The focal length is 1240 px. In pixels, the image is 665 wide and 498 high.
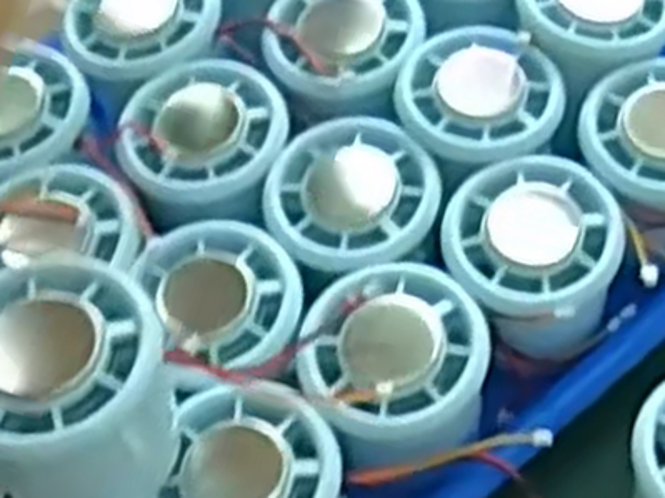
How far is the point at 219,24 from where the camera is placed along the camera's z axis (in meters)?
0.454

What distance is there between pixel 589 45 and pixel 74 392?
0.209 meters

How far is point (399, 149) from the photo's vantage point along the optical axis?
1.356 feet

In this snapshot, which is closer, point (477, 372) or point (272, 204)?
point (477, 372)

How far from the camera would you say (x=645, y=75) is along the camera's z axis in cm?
41.3

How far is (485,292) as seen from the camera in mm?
382

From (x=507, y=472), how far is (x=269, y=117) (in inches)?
5.66

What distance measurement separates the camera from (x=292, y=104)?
438 millimetres

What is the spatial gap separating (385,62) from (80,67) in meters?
0.107

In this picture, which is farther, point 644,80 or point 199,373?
point 644,80

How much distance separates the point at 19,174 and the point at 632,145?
0.202 meters

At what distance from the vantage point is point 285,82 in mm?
438

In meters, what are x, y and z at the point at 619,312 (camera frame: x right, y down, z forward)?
(0.097, 0.022, 0.414)

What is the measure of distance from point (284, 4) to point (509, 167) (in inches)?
4.26

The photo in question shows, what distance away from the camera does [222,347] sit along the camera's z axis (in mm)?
387

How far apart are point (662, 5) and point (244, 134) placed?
154 mm

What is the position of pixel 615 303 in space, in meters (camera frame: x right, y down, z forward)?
(0.097, 0.019, 0.418)

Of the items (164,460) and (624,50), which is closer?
(164,460)

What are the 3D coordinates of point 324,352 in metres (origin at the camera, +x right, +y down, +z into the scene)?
(-0.002, 0.031, 0.378)

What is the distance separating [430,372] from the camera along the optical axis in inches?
14.57

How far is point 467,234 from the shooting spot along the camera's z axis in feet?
1.290
